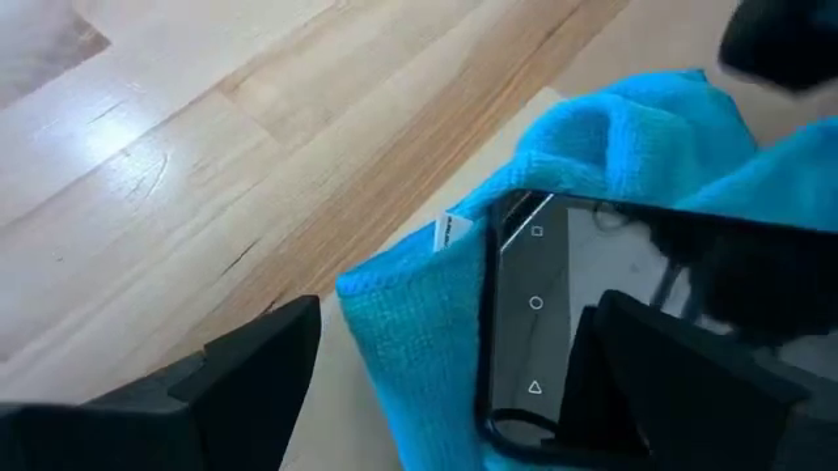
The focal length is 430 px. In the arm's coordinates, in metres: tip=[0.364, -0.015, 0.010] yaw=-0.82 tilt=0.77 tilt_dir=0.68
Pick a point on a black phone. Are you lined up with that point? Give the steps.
Black phone: pixel (537, 308)
Spot straight below the gripper: (459, 317)
Error right in the image: about 0.021 m
Error up in the image: about 0.002 m
Image right, in the arm's axes = (cos(yaw), sin(yaw)) = (cos(-0.82), sin(-0.82)) = (0.682, -0.731)
Image up, in the arm's axes = (-sin(yaw), cos(yaw)) = (0.731, 0.682)
Move = error right * image right + error up * image up = 0.021 * (0.682, -0.731) + 0.002 * (0.731, 0.682) = (0.016, -0.014) m
Target = tip + move = (0.364, -0.015) + (0.016, -0.014) = (0.380, -0.029) m
Length of the move = sqrt(0.016^2 + (-0.014)^2) = 0.021 m
Lined up (within 0.02 m)? 0.021 >= 0.02, so no
